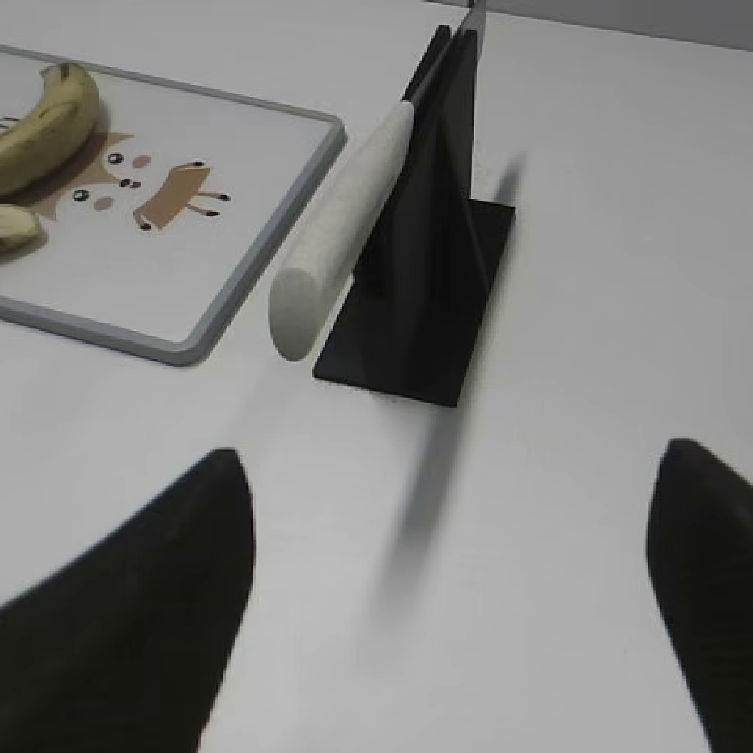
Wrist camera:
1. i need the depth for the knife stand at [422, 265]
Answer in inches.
15.4 in
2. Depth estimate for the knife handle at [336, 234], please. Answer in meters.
0.270 m
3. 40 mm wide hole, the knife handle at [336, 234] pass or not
yes
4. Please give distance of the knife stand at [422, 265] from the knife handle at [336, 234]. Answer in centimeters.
12.4 cm
